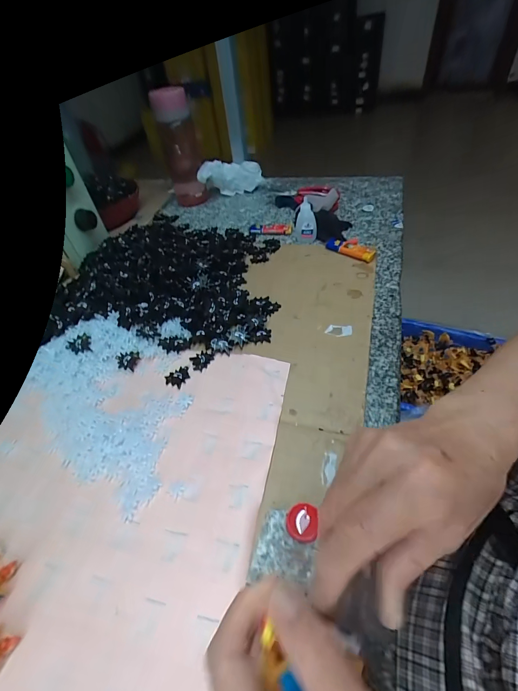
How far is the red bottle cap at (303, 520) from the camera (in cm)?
23.6
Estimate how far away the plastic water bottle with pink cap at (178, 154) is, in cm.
64.3
